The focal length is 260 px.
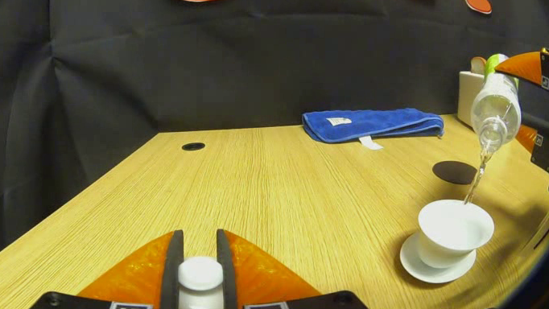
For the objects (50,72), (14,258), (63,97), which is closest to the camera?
(14,258)

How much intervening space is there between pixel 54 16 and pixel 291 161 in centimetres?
79.7

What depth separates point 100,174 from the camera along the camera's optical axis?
0.708 metres

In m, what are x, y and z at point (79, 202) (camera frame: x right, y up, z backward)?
(-0.305, -0.101, -0.324)

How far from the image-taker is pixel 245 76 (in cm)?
66.0

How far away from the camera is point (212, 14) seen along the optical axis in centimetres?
56.0

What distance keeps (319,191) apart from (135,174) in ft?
1.140

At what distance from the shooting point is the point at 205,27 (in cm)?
57.7

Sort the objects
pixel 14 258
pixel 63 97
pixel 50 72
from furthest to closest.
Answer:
pixel 63 97 → pixel 50 72 → pixel 14 258

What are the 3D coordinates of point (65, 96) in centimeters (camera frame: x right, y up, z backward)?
(-59.0, 18.1, -54.3)

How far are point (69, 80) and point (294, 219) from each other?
2.347ft

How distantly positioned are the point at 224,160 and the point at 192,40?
374 millimetres

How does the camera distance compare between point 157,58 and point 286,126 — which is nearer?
point 157,58

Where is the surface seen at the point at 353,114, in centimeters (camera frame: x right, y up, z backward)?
(22.1, 11.4, -67.7)

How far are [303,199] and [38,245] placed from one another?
373mm

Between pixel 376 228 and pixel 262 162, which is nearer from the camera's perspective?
pixel 376 228

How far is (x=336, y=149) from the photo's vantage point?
56.3 centimetres

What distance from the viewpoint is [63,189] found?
0.561 meters

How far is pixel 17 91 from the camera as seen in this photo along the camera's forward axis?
36.2cm

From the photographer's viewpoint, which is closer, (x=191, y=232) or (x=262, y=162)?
(x=191, y=232)

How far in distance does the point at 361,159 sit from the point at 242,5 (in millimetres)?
503

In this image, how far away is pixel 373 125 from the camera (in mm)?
606

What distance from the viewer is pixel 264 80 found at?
669mm
